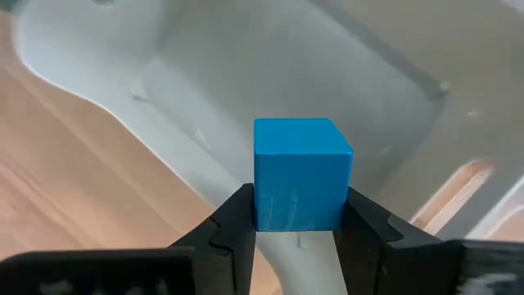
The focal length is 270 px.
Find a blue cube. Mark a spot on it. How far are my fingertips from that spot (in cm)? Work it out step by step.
Where the fingertips would meet: pixel (293, 194), depth ≈ 10.9 cm
Blue cube: pixel (303, 148), depth ≈ 8.1 cm
Forward = object depth - fingertip depth = 8.1 - 10.9 = -2.8 cm
Right of the fingertips ≈ 0.0 cm
Down from the fingertips ≈ -1.9 cm
Straight-line distance = sqrt(forward^2 + right^2 + down^2) = sqrt((-2.8)^2 + 0.0^2 + (-1.9)^2) = 3.4 cm
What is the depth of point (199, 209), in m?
0.191
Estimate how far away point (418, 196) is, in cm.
17.2
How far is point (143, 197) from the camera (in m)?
0.195
